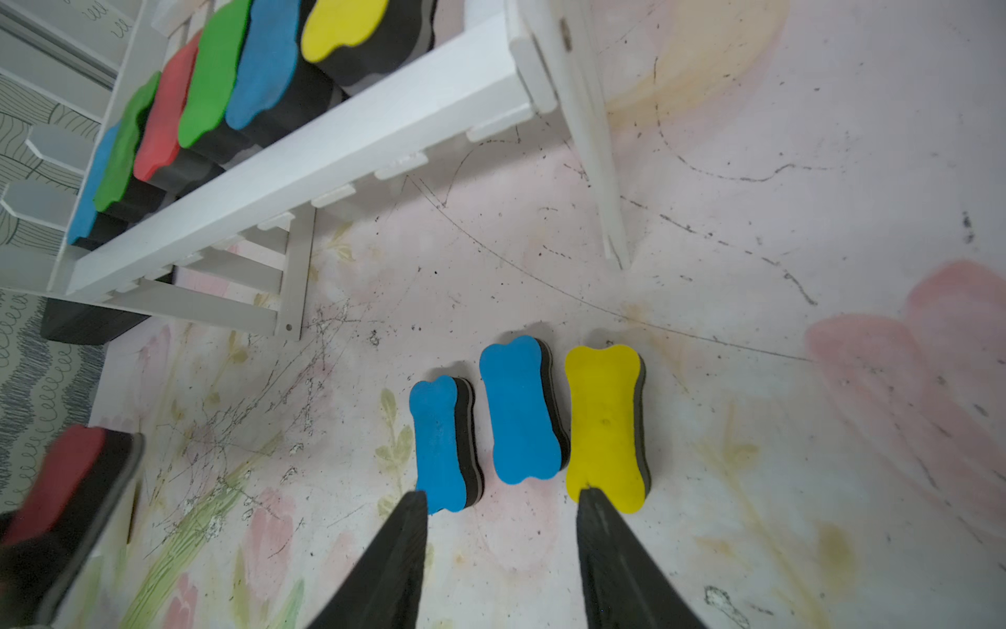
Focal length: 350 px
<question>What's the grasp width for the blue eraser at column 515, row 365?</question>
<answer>approximately 3.7 centimetres</answer>
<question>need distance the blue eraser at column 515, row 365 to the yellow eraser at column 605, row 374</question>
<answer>approximately 5.0 centimetres</answer>
